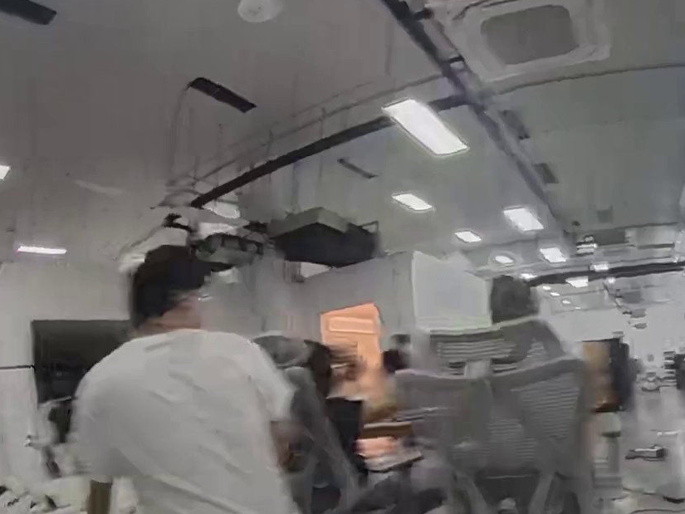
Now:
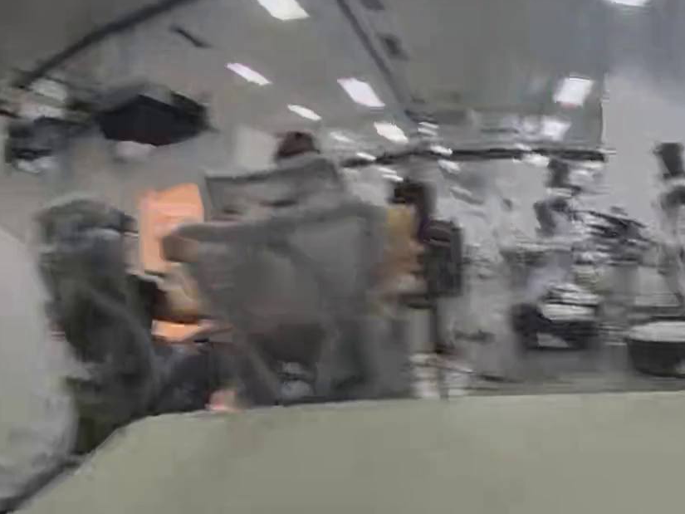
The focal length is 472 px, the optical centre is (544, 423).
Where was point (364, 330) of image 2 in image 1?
[576, 475]
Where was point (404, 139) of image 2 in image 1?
[565, 259]
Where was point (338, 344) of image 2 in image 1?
[550, 485]
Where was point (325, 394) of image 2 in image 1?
out of view
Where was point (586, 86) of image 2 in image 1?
out of view
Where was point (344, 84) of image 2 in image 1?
[506, 211]
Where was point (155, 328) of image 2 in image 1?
[353, 448]
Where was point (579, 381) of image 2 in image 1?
out of view
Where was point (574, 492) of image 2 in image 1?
out of view
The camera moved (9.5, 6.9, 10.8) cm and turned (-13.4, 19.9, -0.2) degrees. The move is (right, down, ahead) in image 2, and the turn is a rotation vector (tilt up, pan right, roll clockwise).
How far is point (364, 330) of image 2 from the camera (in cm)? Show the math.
Same point in image 1: (576, 475)
Lens distortion: too large to triangulate
Depth: about 112.5 cm
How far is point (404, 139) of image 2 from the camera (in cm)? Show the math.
Same point in image 1: (565, 259)
Lens distortion: too large to triangulate
Depth: about 628.8 cm
